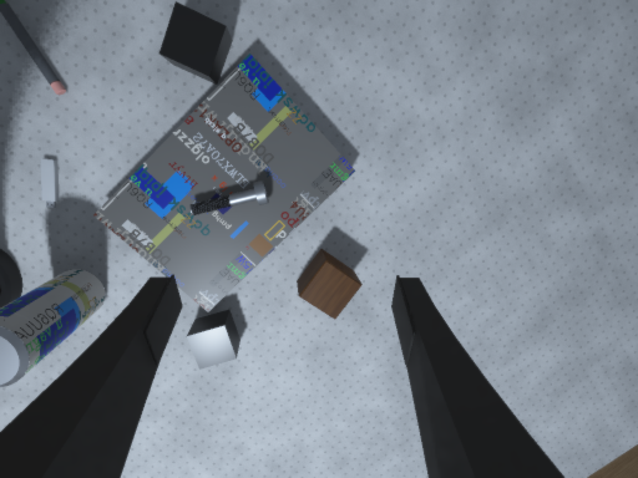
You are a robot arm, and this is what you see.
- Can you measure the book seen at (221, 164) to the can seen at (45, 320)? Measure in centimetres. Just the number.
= 19.8
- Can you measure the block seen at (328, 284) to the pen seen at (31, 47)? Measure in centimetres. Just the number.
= 35.0
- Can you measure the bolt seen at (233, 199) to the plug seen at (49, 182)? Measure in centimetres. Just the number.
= 18.7
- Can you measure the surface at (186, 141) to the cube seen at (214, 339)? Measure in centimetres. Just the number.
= 20.2
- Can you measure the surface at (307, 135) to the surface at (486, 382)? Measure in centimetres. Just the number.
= 30.5
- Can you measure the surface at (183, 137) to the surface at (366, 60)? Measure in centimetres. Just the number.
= 19.8
